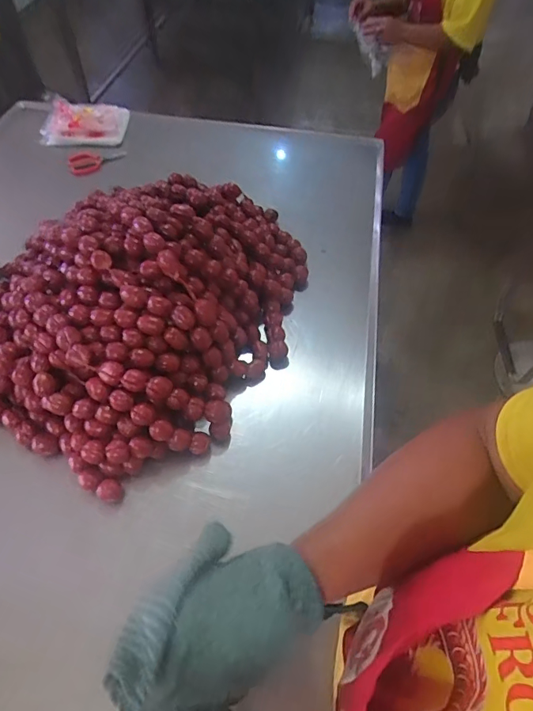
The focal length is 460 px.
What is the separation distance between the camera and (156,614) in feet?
1.048

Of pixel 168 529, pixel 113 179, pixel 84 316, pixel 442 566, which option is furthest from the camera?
pixel 113 179

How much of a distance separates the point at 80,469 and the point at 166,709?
18.39 inches

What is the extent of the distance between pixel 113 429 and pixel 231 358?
0.743ft

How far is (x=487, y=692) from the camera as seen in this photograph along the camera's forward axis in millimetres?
274

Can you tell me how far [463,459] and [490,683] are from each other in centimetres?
19.0

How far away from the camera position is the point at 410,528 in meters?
0.413

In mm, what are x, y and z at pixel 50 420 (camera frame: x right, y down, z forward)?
(-348, 105, 746)

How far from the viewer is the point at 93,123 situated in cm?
125.4

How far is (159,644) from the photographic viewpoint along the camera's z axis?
0.994 feet

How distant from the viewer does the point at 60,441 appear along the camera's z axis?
73.5cm

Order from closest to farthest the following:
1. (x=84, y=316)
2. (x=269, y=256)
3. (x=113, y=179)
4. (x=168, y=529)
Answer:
(x=168, y=529), (x=84, y=316), (x=269, y=256), (x=113, y=179)

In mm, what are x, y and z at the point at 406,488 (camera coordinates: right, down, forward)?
(127, 120, 419)

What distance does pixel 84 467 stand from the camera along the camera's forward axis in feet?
2.304

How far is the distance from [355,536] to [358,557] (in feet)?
0.059

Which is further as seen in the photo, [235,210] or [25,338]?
[235,210]

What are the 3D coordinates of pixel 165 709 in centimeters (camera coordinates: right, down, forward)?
(-6.4, 22.2, 29.2)

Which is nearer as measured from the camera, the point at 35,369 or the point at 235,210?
the point at 35,369

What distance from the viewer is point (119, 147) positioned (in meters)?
1.278

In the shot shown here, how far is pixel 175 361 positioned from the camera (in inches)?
29.31

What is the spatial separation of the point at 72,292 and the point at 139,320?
13.6 cm

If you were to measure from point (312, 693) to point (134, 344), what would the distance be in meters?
0.533

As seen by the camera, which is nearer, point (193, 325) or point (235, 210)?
point (193, 325)
